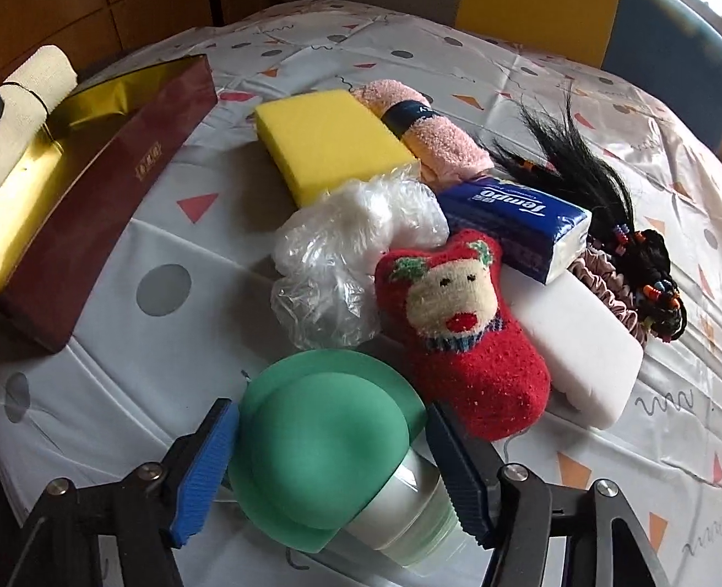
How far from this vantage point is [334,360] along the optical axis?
0.118 m

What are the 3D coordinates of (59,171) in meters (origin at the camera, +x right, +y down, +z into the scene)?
(-0.304, -0.135, 0.228)

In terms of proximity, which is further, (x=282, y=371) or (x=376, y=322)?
(x=376, y=322)

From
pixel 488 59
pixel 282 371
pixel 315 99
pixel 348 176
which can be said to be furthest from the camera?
pixel 488 59

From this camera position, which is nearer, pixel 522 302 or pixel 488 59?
pixel 522 302

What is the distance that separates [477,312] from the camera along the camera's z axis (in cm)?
11.7

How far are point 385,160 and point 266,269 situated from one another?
8.7 cm

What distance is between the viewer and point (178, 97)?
20.3 centimetres

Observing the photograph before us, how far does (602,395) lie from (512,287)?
0.225ft

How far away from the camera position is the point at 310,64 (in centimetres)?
32.9

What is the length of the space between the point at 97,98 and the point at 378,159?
35.2 cm

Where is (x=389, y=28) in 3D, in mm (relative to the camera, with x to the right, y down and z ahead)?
(57, -428, 421)

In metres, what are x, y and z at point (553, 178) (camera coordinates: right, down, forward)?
(0.134, -0.081, 0.199)

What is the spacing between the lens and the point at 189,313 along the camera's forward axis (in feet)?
0.489

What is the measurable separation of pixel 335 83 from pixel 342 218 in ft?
0.774

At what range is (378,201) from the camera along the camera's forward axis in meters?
0.138

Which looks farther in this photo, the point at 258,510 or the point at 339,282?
the point at 339,282

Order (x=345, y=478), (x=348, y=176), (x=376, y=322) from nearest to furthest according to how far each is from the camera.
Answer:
(x=345, y=478) → (x=376, y=322) → (x=348, y=176)

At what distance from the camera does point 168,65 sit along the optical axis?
0.235m

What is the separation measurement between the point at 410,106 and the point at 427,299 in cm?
15.3

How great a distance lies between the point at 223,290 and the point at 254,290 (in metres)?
0.016

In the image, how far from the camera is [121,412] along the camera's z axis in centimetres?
11.8

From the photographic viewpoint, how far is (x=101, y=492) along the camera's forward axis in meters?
0.055
